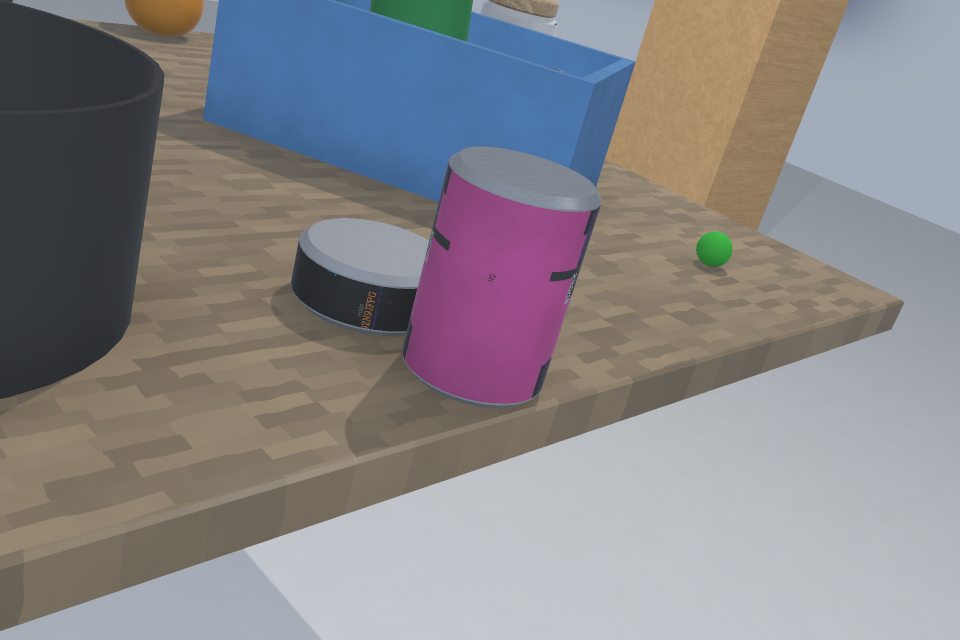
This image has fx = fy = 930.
[INFO] Euclidean distance the ball seen at (714,249) to the can seen at (498,275): 0.361 m
[INFO] farther item, the spot at (327,247) vs the can seen at (498,275): The spot at (327,247)
[INFO] viewer distance to the spot at (285,4): 0.707 m
[INFO] nearer of the spot at (100,447) and the ball seen at (714,249): The spot at (100,447)
[INFO] lens-to-spot at (227,499) distance: 0.344 m
[INFO] the spot at (371,239) camera range: 0.516 m
[INFO] deeper object, the spot at (572,551) vs the spot at (213,19): The spot at (213,19)
[INFO] the spot at (227,499) distance from the spot at (285,4): 0.477 m
